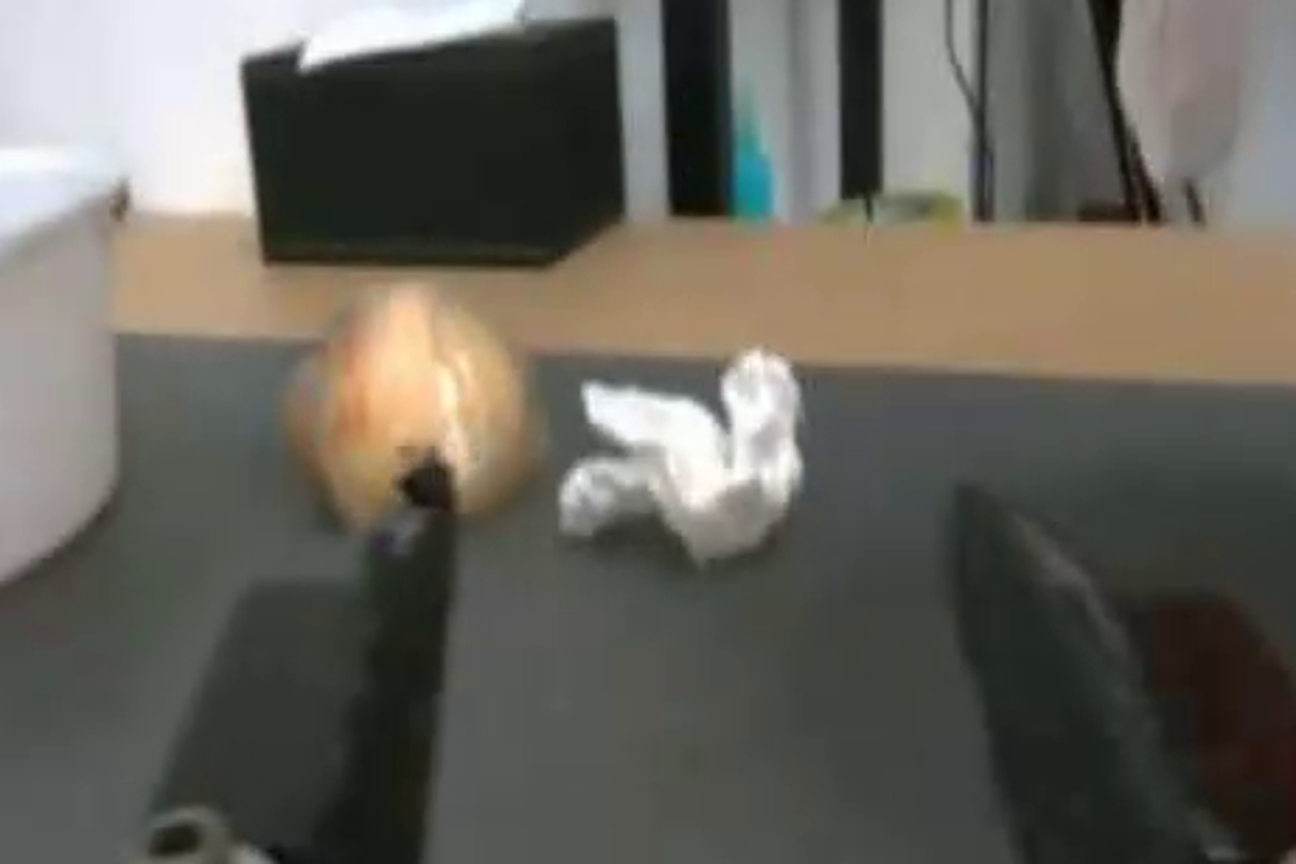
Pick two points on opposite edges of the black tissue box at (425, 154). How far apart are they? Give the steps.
Real size ≈ 24.1 cm
Opposite edges: (253, 170), (621, 136)
Size in the image = √((621 − 253)² + (170 − 136)²) = 370 px
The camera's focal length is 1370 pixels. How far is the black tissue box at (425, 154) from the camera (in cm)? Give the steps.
Distance = focal length × real size / size in the image = 1370 × 24.1 / 370 = 89.2 cm
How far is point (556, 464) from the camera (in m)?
0.52
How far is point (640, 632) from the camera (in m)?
0.41
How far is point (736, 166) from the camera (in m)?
1.13
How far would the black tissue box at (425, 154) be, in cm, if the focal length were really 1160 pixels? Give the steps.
Distance = focal length × real size / size in the image = 1160 × 24.1 / 370 = 75.6 cm
